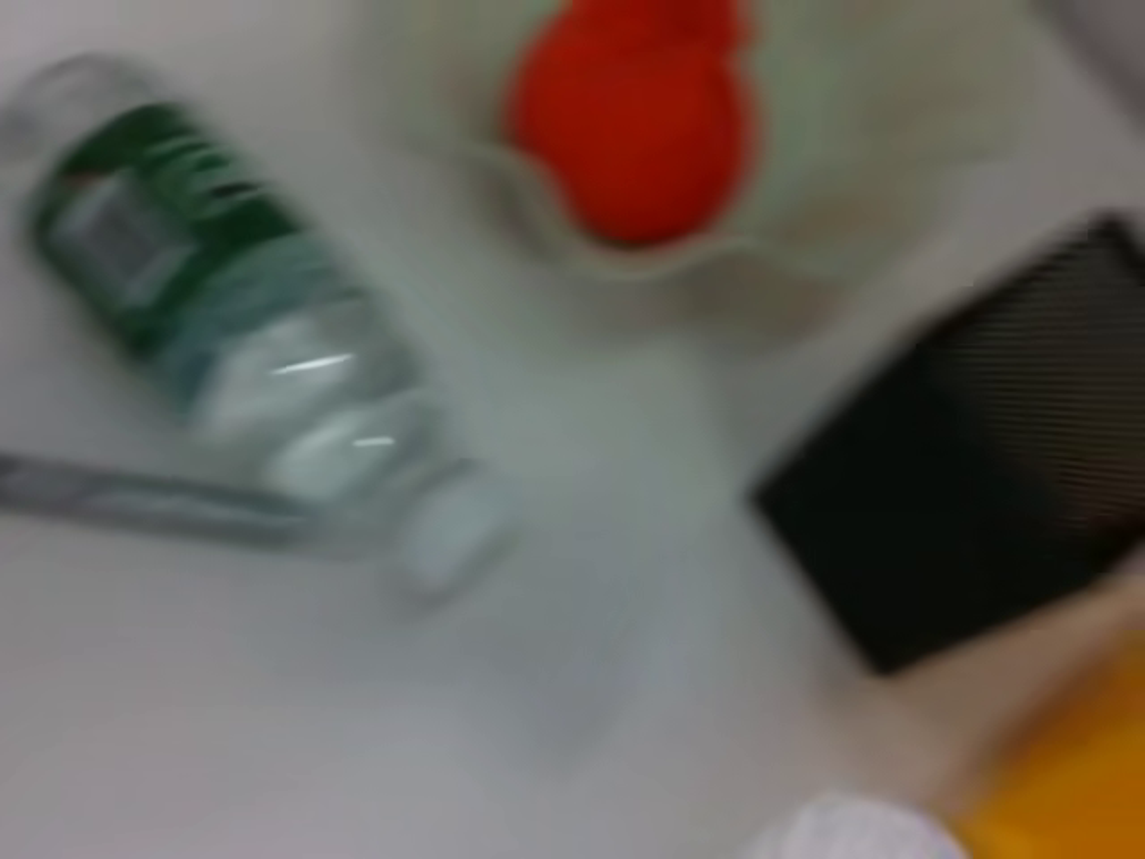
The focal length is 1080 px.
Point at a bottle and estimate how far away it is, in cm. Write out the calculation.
Location: (283, 358)
Edge pixels: (174, 402), (328, 247)
Apparent span = √((328 − 174)² + (402 − 247)²) = 218 px
Actual span ≈ 5.6 cm
Distance from the camera = focal length × actual span ÷ apparent span = 1080 × 5.6 ÷ 218 = 27.7 cm
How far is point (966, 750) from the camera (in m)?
0.32
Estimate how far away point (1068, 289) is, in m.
0.26
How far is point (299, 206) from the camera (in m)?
0.34
